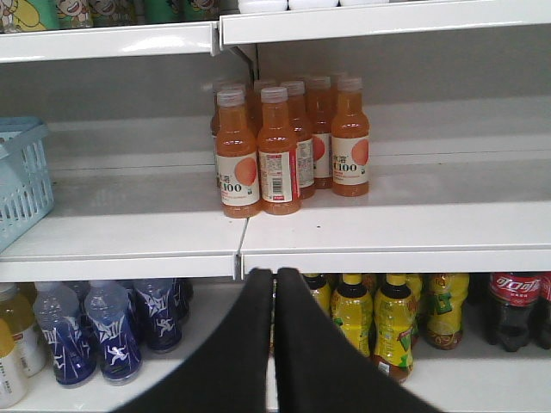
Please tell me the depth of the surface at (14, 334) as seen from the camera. approximately 28.8 in
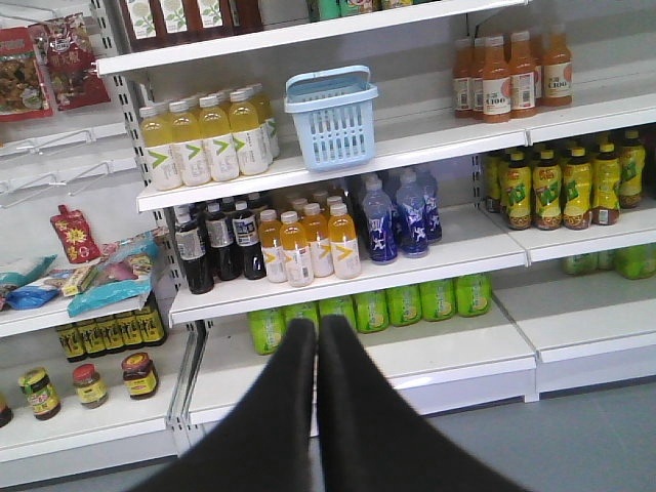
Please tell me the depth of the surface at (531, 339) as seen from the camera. approximately 51.5 in
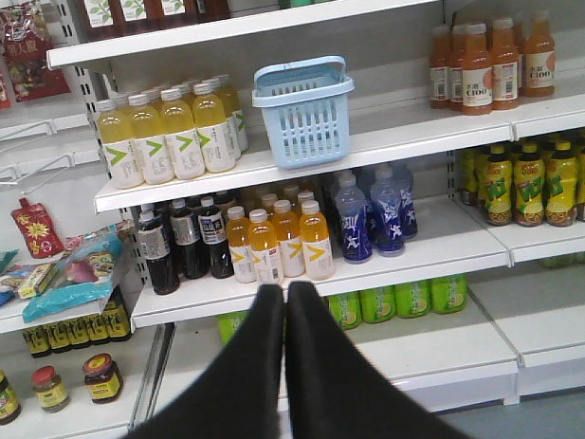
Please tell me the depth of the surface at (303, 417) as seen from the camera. approximately 3.2 in
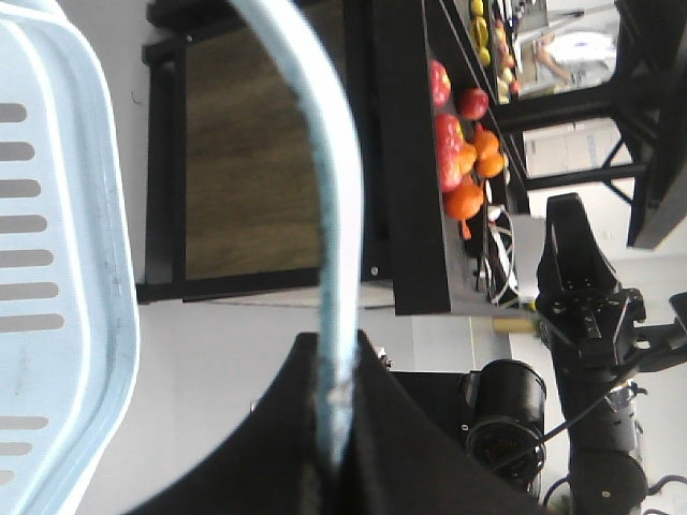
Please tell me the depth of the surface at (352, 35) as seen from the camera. approximately 44.1 in
